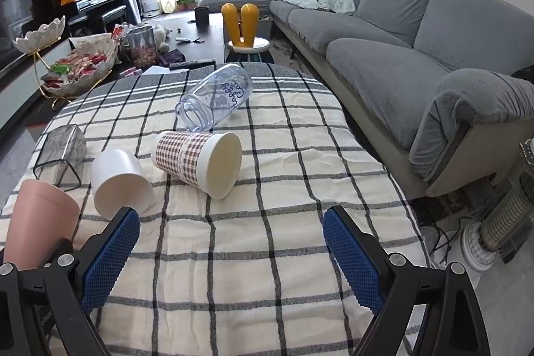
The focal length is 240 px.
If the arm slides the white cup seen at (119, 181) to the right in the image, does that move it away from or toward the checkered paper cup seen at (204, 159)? toward
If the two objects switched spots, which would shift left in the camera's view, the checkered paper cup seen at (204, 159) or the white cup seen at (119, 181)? the checkered paper cup
